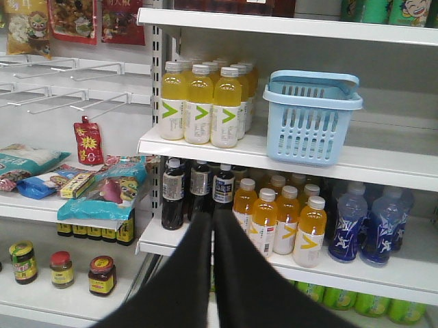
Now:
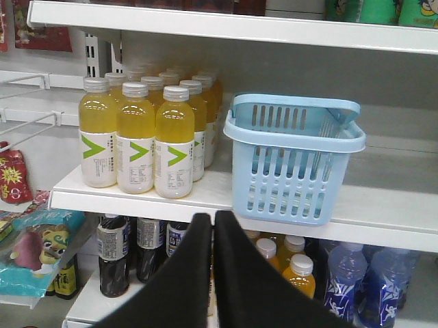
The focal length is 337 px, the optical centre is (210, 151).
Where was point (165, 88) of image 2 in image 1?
[222, 68]
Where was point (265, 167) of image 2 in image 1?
[292, 122]
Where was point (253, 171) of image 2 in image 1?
[283, 124]
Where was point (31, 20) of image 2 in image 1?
[139, 20]
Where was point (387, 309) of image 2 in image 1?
[383, 243]
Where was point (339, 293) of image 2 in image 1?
[345, 228]
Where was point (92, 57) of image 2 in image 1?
[156, 50]
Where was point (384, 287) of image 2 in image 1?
[380, 224]
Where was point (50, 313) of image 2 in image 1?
[114, 254]
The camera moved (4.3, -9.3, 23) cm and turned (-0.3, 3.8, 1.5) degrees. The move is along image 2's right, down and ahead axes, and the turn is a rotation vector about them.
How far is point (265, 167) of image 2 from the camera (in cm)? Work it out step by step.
In image 1: (292, 122)
Lens distortion: small
Without the rotation = (292, 122) rotated by (0.3, -3.8, -1.5) degrees = (268, 119)
Shift in y = 119 - 167 = -48 px
Pixels from centre = 119 - 151 = -32 px
Depth = (focal length × move down - pixels from centre × move ahead) / shift = (337 × (-9.3) - (-32) × 23) / (-48) = (-3134.1 - (-736)) / (-48) = -2398.1 / (-48) = 50.0 cm
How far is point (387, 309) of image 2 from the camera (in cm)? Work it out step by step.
In image 1: (383, 243)
Lens distortion: small
Without the rotation = (383, 243) rotated by (0.3, -3.8, -1.5) degrees = (358, 234)
Shift in y = 234 - 309 = -75 px
Pixels from centre = 234 - 151 = 83 px
Depth = (focal length × move down - pixels from centre × move ahead) / shift = (337 × (-9.3) - 83 × 23) / (-75) = (-3134.1 - 1909) / (-75) = -5043.1 / (-75) = 67.2 cm
